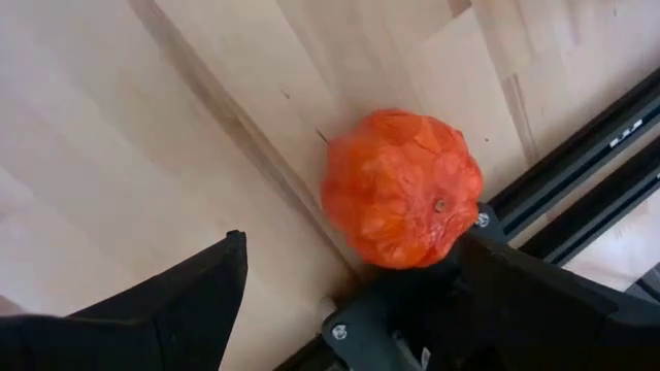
Operator: Horizontal alignment with the orange fruit at (402, 189) requires moving which way, left or right?
Robot: right
Operator: gripper pushed 8.6 centimetres where it points... still short of the orange fruit at (402, 189)?
Robot: no
